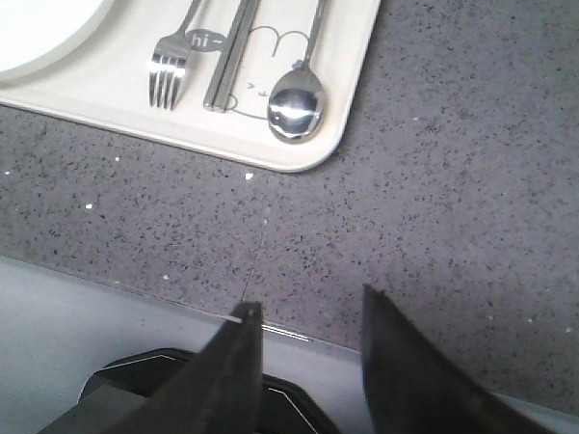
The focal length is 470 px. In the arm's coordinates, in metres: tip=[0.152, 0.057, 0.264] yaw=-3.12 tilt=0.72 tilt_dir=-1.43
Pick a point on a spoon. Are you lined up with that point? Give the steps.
Spoon: at (296, 104)
Going straight down, the gripper lands at: (347, 360)
Offset right in the picture ≈ -0.024 m
Offset up in the picture ≈ 0.156 m
Picture right, in the arm's axes = (cos(yaw), sin(yaw)) = (cos(-3.12), sin(-3.12)) = (-1.000, -0.022)
Picture up, in the arm's axes = (-sin(yaw), cos(yaw)) = (0.022, -1.000)
Move = offset right × picture right + offset up × picture up = -0.024 × (-1.000, -0.022) + 0.156 × (0.022, -1.000) = (0.027, -0.155) m
Target = tip + move = (0.152, 0.057) + (0.027, -0.155) = (0.179, -0.098) m
Length of the move = √(0.027² + (-0.155)²) = 0.157 m
Lined up (within 0.02 m)? 0.157 ≥ 0.02, so no
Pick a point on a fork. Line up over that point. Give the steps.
Fork: at (168, 66)
Going straight down, the gripper lands at: (347, 360)
Offset right in the picture ≈ -0.111 m
Offset up in the picture ≈ 0.191 m
Picture right, in the arm's axes = (cos(yaw), sin(yaw)) = (cos(-3.12), sin(-3.12)) = (-1.000, -0.022)
Picture up, in the arm's axes = (-sin(yaw), cos(yaw)) = (0.022, -1.000)
Move = offset right × picture right + offset up × picture up = -0.111 × (-1.000, -0.022) + 0.191 × (0.022, -1.000) = (0.115, -0.189) m
Target = tip + move = (0.152, 0.057) + (0.115, -0.189) = (0.267, -0.132) m
Length of the move = √(0.115² + (-0.189)²) = 0.221 m
Lined up to begin with (within 0.02 m)? 0.221 ≥ 0.02, so no
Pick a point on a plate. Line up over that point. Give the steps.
Plate: at (45, 18)
Going straight down, the gripper lands at: (347, 360)
Offset right in the picture ≈ -0.206 m
Offset up in the picture ≈ 0.241 m
Picture right, in the arm's axes = (cos(yaw), sin(yaw)) = (cos(-3.12), sin(-3.12)) = (-1.000, -0.022)
Picture up, in the arm's axes = (-sin(yaw), cos(yaw)) = (0.022, -1.000)
Move = offset right × picture right + offset up × picture up = -0.206 × (-1.000, -0.022) + 0.241 × (0.022, -1.000) = (0.211, -0.236) m
Target = tip + move = (0.152, 0.057) + (0.211, -0.236) = (0.363, -0.179) m
Length of the move = √(0.211² + (-0.236)²) = 0.317 m
Lined up to begin with (within 0.02 m)? 0.317 ≥ 0.02, so no
